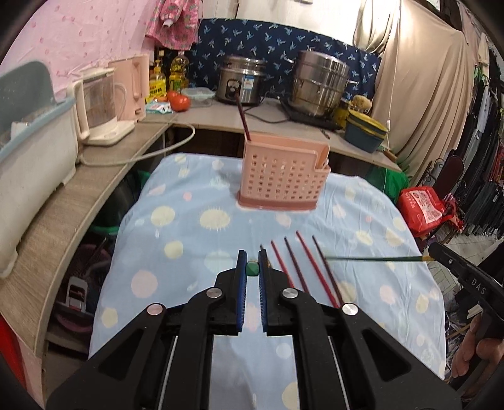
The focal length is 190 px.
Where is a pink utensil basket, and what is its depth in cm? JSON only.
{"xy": [284, 171], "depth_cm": 37.3}
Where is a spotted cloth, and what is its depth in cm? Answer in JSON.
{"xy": [186, 229], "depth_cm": 34.9}
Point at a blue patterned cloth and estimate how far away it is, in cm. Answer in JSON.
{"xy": [272, 43], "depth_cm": 85.5}
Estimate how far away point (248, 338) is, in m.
0.226
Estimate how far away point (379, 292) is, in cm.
29.7
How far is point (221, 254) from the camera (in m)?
0.326
